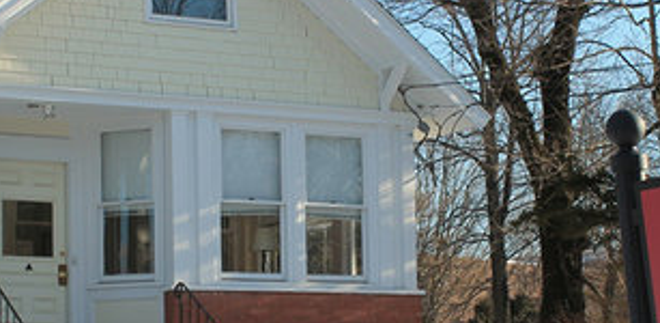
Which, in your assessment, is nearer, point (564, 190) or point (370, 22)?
point (370, 22)

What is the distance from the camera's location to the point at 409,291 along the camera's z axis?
56.7 ft

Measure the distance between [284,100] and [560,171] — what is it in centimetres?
513

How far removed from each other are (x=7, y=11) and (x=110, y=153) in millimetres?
2358

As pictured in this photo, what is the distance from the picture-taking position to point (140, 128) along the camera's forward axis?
1639 cm

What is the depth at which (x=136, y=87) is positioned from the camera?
16010 mm

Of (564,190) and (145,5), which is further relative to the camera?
(564,190)

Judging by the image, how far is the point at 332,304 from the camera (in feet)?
55.1

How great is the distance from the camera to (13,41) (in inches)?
608

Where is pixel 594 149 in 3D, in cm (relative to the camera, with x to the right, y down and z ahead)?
(336, -15, 2016)

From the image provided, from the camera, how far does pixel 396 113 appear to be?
17.3m

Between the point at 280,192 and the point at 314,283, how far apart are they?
41.2 inches

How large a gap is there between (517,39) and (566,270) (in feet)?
11.3

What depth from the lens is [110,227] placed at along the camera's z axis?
16.7 m

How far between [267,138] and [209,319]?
85.0 inches

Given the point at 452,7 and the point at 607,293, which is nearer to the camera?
the point at 452,7

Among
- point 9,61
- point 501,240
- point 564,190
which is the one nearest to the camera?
point 9,61

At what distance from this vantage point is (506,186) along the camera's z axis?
2457cm

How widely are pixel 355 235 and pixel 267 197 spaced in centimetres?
120

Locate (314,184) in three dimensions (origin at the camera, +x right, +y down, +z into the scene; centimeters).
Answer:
(-16, 24, 1695)

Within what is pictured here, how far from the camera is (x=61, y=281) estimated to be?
1674cm

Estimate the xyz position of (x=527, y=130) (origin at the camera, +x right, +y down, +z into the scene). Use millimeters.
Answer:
(2716, -427, 21761)

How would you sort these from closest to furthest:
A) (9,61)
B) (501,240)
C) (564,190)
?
(9,61)
(564,190)
(501,240)
